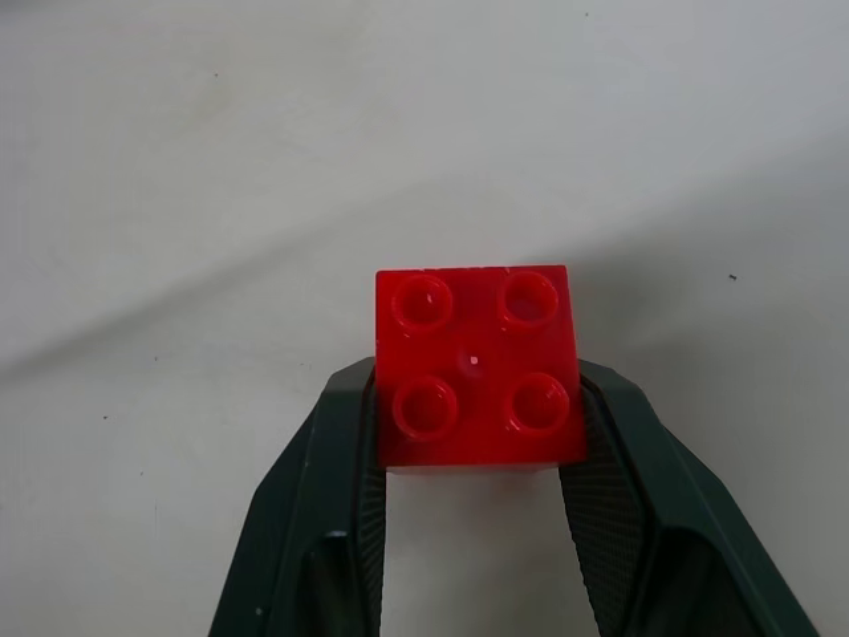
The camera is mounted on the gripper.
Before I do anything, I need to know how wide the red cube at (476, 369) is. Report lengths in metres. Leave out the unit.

0.030

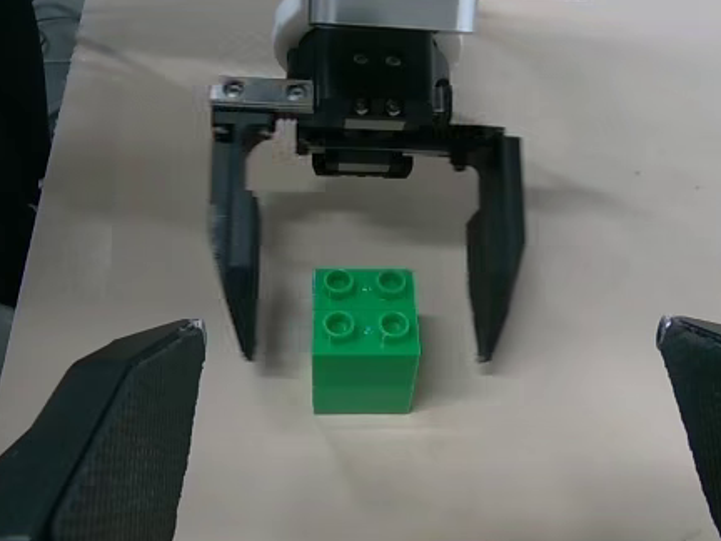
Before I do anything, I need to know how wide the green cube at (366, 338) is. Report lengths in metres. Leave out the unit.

0.030

